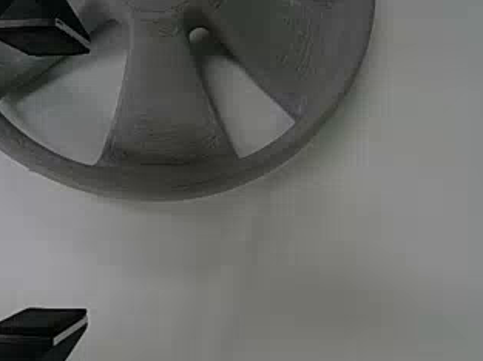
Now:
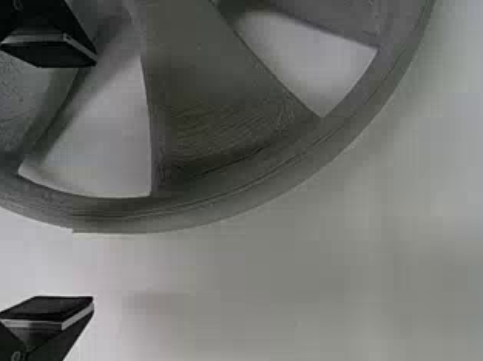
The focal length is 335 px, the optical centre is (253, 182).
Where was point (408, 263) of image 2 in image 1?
[259, 272]
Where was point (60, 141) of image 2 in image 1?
[38, 94]
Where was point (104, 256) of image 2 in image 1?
[43, 195]
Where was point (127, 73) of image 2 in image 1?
[110, 63]
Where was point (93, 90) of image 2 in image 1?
[78, 64]
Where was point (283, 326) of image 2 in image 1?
[159, 286]
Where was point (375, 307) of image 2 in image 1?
[226, 294]
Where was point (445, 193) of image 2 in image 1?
[300, 235]
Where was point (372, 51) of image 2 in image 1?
[291, 122]
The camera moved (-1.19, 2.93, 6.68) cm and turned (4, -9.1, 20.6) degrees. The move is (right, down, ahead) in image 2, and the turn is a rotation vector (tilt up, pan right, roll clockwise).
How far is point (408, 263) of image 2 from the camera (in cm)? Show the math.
Match in image 1: (259, 272)
Lens distortion: small
Corrected for the turn = (259, 272) rotated by (-4, 9.1, -20.6) degrees = (350, 282)
Parallax in x = 350 - 408 = -58 px
Pixels from centre = 350 - 253 = 97 px
Depth = (focal length * move right - pixels from centre * move ahead) / parallax = (335 * (-1.19) - 97 * 6.68) / (-58) = (-398.65 - 647.96) / (-58) = -1046.61 / (-58) = 18.0 cm
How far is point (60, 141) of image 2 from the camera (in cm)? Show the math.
Match in image 1: (38, 94)
Lens distortion: small
Corrected for the turn = (38, 94) rotated by (-4, 9.1, -20.6) degrees = (96, 189)
Parallax in y = 189 - 141 = 48 px
Pixels from centre = 189 - 182 = 7 px
Depth = (focal length * move down - pixels from centre * move ahead) / parallax = (335 * 2.93 - 7 * 6.68) / 48 = (981.55 - 46.76) / 48 = 934.79 / 48 = 19.5 cm
